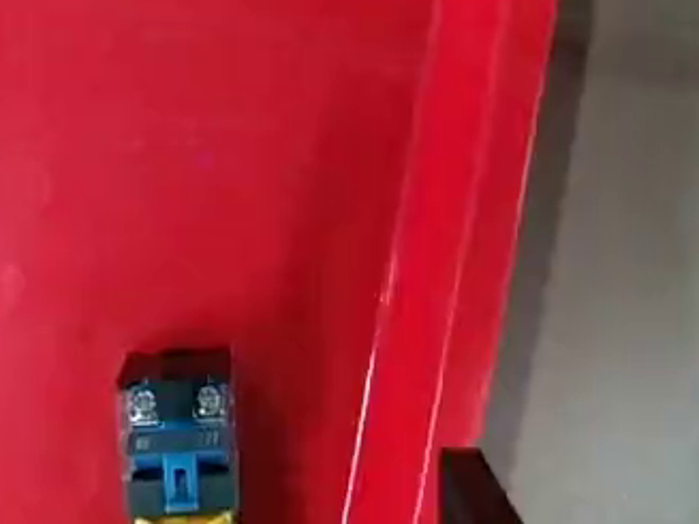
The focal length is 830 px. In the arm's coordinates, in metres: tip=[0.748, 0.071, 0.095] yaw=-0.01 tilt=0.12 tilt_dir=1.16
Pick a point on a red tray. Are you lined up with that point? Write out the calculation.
Red tray: at (503, 80)
Where the gripper would land: (205, 385)
Gap right in the image ~ 0.076 m
Gap up in the image ~ 0.076 m
Image right, in the arm's axes = (cos(yaw), sin(yaw)) = (cos(-0.01), sin(-0.01)) = (1.000, -0.010)
Image up, in the arm's axes = (-sin(yaw), cos(yaw)) = (0.010, 1.000)
Move = gap right * image right + gap up * image up = 0.076 * (1.000, -0.010) + 0.076 * (0.010, 1.000) = (0.077, 0.075) m
Target = tip + move = (0.748, 0.071) + (0.077, 0.075) = (0.825, 0.146) m
Length of the move = sqrt(0.077**2 + 0.075**2) = 0.107 m
Lined up (within 0.02 m)? 0.107 >= 0.02, so no
